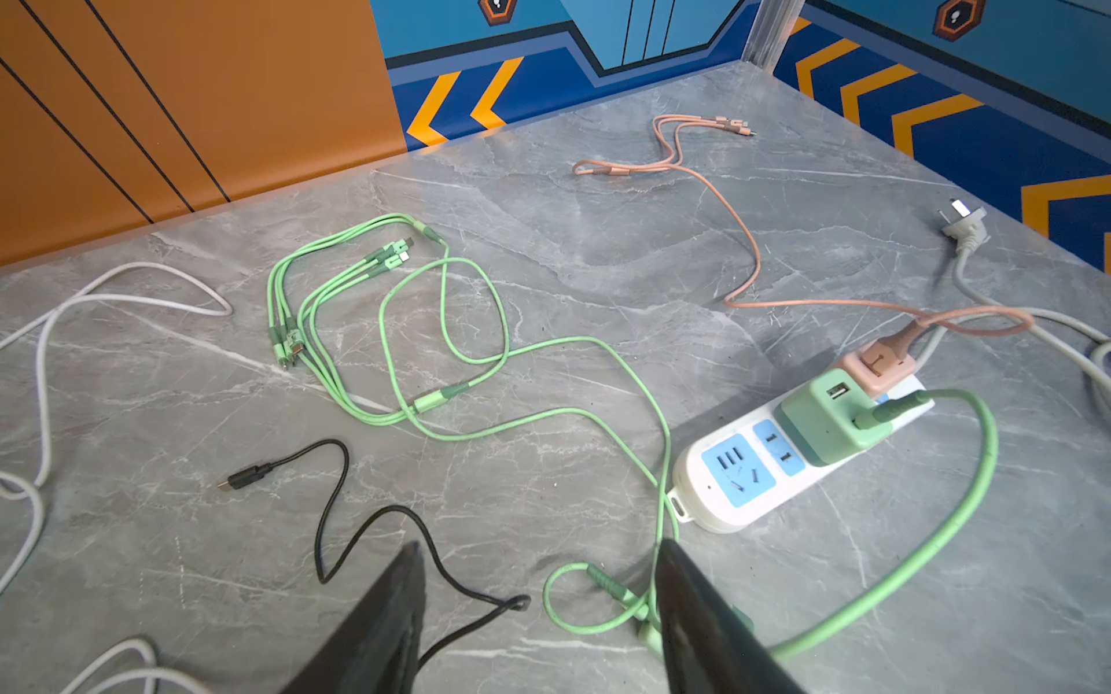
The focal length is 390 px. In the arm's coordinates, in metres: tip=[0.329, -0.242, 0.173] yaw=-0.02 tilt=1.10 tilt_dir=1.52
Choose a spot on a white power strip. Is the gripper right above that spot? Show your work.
White power strip: at (739, 475)
Going straight down, the gripper lands at: (531, 606)
Gap right in the picture ≈ 0.126 m
Gap up in the picture ≈ 0.062 m
Picture right, in the arm's axes = (cos(yaw), sin(yaw)) = (cos(-0.02), sin(-0.02)) = (1.000, -0.020)
Picture up, in the arm's axes = (-sin(yaw), cos(yaw)) = (0.020, 1.000)
Move = gap right · picture right + gap up · picture up = 0.126 · (1.000, -0.020) + 0.062 · (0.020, 1.000) = (0.127, 0.059) m
Goal = tip + move = (0.329, -0.242) + (0.127, 0.059) = (0.456, -0.183) m
Length of the move = √(0.127² + 0.059²) = 0.140 m
Lined up (within 0.02 m)? 0.140 ≥ 0.02, so no
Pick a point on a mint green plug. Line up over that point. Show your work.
Mint green plug: at (824, 420)
Going straight down, the gripper lands at: (531, 606)
Gap right in the picture ≈ 0.162 m
Gap up in the picture ≈ 0.078 m
Picture right, in the arm's axes = (cos(yaw), sin(yaw)) = (cos(-0.02), sin(-0.02)) = (1.000, -0.020)
Picture up, in the arm's axes = (-sin(yaw), cos(yaw)) = (0.020, 1.000)
Move = gap right · picture right + gap up · picture up = 0.162 · (1.000, -0.020) + 0.078 · (0.020, 1.000) = (0.164, 0.075) m
Goal = tip + move = (0.329, -0.242) + (0.164, 0.075) = (0.493, -0.167) m
Length of the move = √(0.164² + 0.075²) = 0.180 m
Already lined up (within 0.02 m)? 0.180 ≥ 0.02, so no
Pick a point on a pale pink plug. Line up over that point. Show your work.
Pale pink plug: at (881, 369)
Going straight down, the gripper lands at: (531, 606)
Gap right in the picture ≈ 0.195 m
Gap up in the picture ≈ 0.101 m
Picture right, in the arm's axes = (cos(yaw), sin(yaw)) = (cos(-0.02), sin(-0.02)) = (1.000, -0.020)
Picture up, in the arm's axes = (-sin(yaw), cos(yaw)) = (0.020, 1.000)
Move = gap right · picture right + gap up · picture up = 0.195 · (1.000, -0.020) + 0.101 · (0.020, 1.000) = (0.197, 0.097) m
Goal = tip + move = (0.329, -0.242) + (0.197, 0.097) = (0.526, -0.145) m
Length of the move = √(0.197² + 0.097²) = 0.220 m
Already lined up (within 0.02 m)? 0.220 ≥ 0.02, so no
